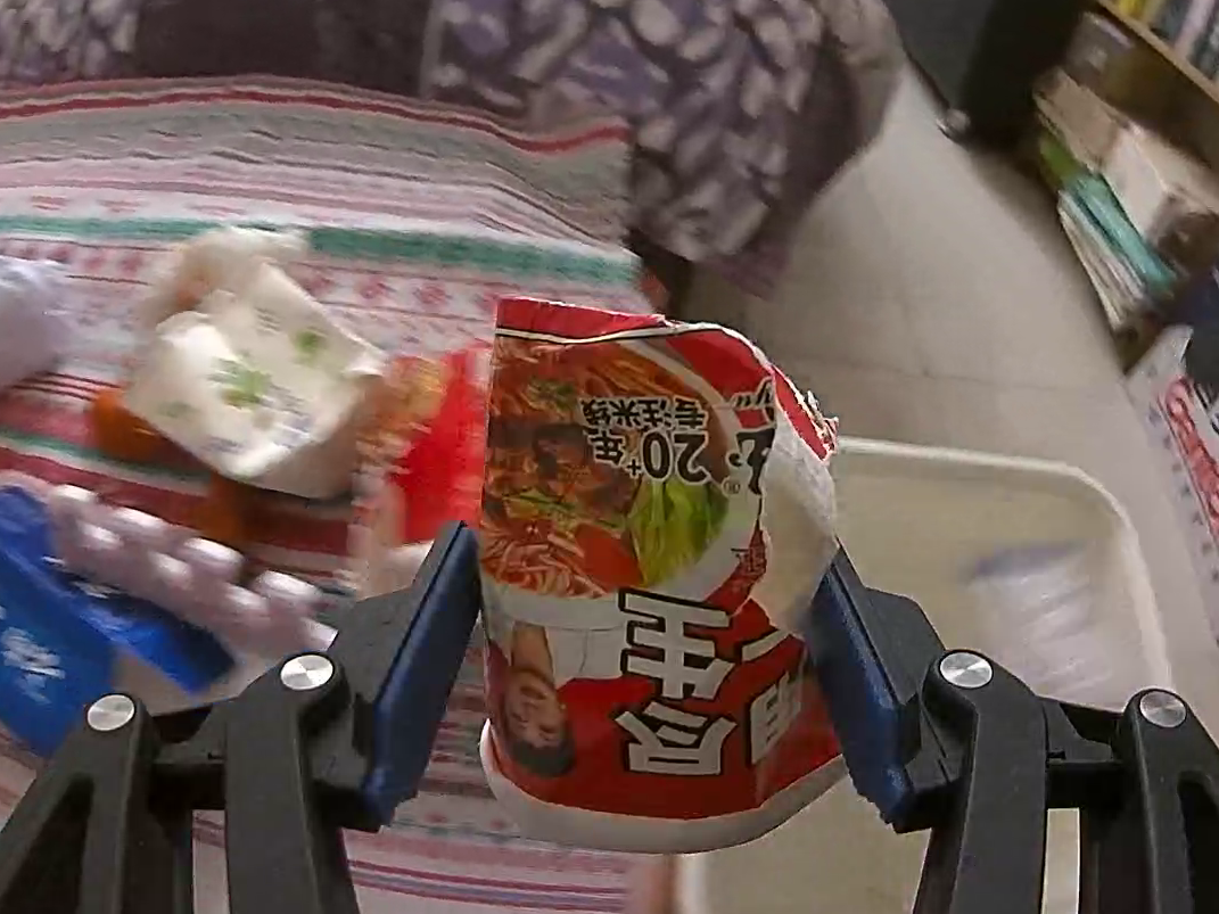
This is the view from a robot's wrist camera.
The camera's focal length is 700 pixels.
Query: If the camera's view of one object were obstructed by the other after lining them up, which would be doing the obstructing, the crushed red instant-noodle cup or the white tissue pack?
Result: the crushed red instant-noodle cup
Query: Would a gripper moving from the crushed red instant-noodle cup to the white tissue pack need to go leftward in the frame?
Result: yes
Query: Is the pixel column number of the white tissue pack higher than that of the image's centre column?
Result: no
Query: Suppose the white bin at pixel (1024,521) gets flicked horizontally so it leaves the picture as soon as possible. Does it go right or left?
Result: right
